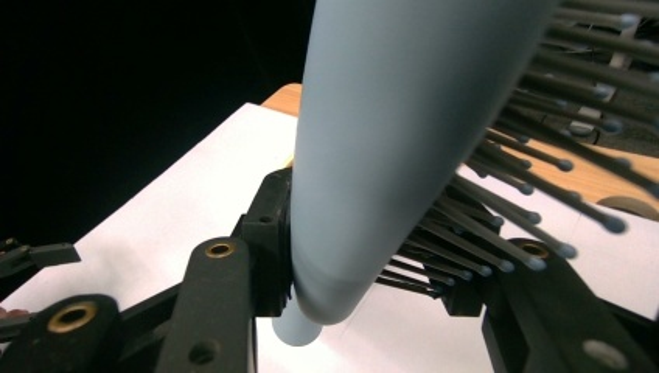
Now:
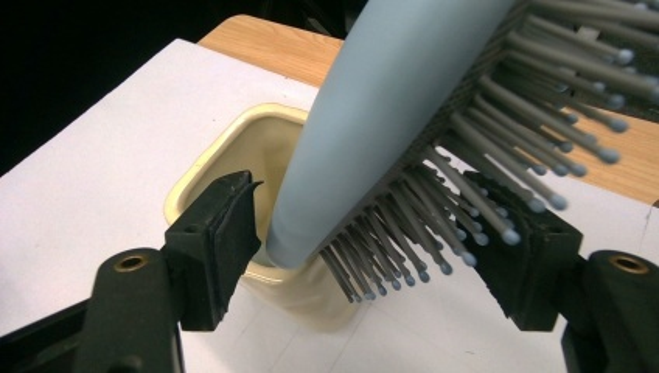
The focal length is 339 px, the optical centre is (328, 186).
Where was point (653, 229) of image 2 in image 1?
[585, 219]
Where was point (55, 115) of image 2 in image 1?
[141, 166]
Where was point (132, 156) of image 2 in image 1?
[219, 183]
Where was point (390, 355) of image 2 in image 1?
[398, 300]
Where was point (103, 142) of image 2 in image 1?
[197, 175]
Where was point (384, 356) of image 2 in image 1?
[394, 301]
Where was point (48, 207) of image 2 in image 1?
[163, 219]
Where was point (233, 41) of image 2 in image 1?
[287, 102]
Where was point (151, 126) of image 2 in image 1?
[231, 163]
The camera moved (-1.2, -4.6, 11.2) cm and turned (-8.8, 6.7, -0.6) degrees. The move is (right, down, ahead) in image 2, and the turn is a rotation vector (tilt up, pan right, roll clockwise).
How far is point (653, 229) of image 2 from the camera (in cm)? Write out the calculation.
In image 1: (585, 219)
Lens distortion: small
With the camera's turn undone = (585, 219) rotated by (8.8, -6.7, 0.6) degrees = (527, 169)
Disparity in x = 527 - 653 = -126 px
Pixels from centre = 527 - 328 = 199 px
Depth = (focal length * move right - pixels from centre * move ahead) / disparity = (339 * (-1.2) - 199 * 11.2) / (-126) = (-406.8 - 2228.8) / (-126) = -2635.6 / (-126) = 20.9 cm
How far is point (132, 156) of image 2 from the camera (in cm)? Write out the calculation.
In image 1: (219, 183)
Lens distortion: small
With the camera's turn undone = (219, 183) rotated by (8.8, -6.7, 0.6) degrees = (172, 128)
Disparity in x = 172 - 132 = 40 px
Pixels from centre = 172 - 328 = -156 px
Depth = (focal length * move right - pixels from centre * move ahead) / disparity = (339 * (-1.2) - (-156) * 11.2) / 40 = (-406.8 - (-1747.2)) / 40 = 1340.4 / 40 = 33.5 cm
